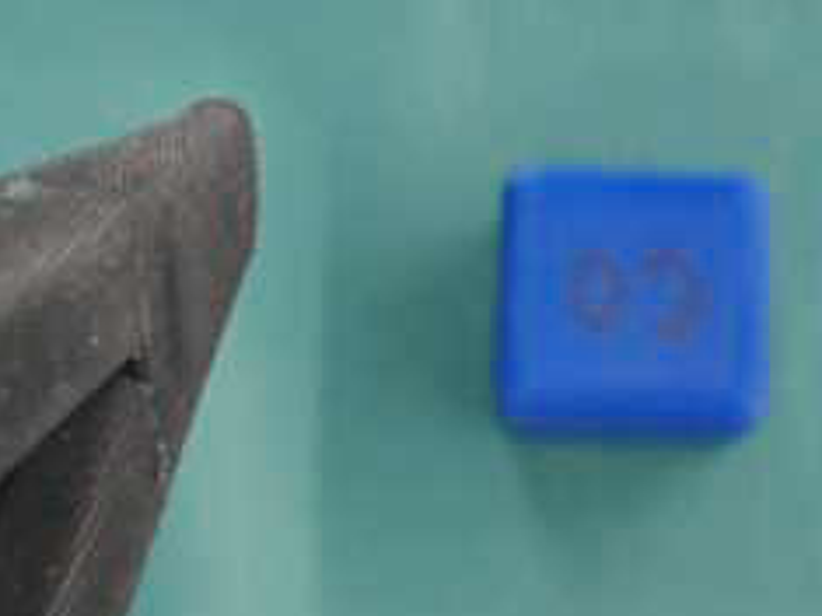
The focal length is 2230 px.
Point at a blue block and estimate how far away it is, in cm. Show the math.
Pixel: (627, 295)
Opposite edges: (500, 299), (766, 310)
Size in the image = √((766 - 500)² + (310 - 299)²) = 266 px
Physical size ≈ 3.8 cm
Distance from the camera = focal length · physical size / size in the image = 2230 · 3.8 / 266 = 31.9 cm
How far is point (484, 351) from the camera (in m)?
0.359
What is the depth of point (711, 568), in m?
0.351
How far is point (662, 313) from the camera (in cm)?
32.0
